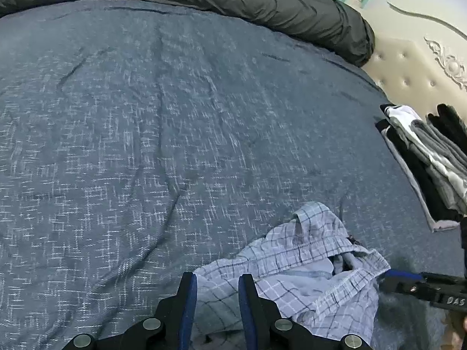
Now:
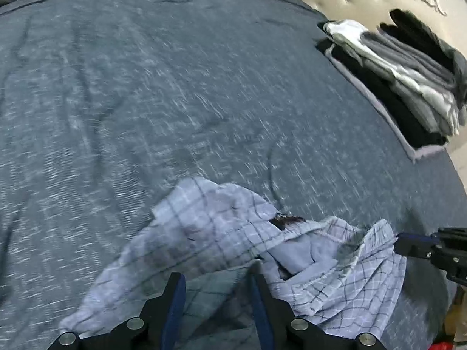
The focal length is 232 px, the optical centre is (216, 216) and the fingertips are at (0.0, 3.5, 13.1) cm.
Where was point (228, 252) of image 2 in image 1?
[328, 246]
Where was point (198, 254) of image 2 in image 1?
[311, 244]
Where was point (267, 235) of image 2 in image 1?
[346, 243]
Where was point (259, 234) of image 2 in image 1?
[342, 242]
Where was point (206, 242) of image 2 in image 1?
[317, 238]
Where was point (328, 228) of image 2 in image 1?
[372, 253]
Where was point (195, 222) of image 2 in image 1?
[316, 224]
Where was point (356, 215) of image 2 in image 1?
[387, 254]
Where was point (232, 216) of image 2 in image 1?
[331, 228]
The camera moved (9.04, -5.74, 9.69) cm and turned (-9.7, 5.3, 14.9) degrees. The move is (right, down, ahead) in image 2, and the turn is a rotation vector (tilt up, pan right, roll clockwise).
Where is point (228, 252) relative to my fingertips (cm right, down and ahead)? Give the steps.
Same point in image 1: (328, 246)
Lens distortion: too large to triangulate
Depth ≈ 14.5 cm
Right of the camera = (x − centre x) × depth / focal length = (228 − 216) × 14.5 / 232 = 0.8 cm
Down from the camera = (y − centre y) × depth / focal length = (252 − 216) × 14.5 / 232 = 2.2 cm
Offset = (right, down, depth) − fingertips = (0.8, 2.2, 14.5) − (0.0, 3.5, 13.1) = (0.8, -1.3, 1.4) cm
Between the fingers? no
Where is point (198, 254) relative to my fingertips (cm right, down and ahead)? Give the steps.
Same point in image 1: (311, 244)
Lens distortion: too large to triangulate
Depth ≈ 14.4 cm
Right of the camera = (x − centre x) × depth / focal length = (198 − 216) × 14.4 / 232 = -1.1 cm
Down from the camera = (y − centre y) × depth / focal length = (254 − 216) × 14.4 / 232 = 2.4 cm
Offset = (right, down, depth) − fingertips = (-1.1, 2.4, 14.4) − (0.0, 3.5, 13.1) = (-1.1, -1.1, 1.3) cm
Between the fingers? no
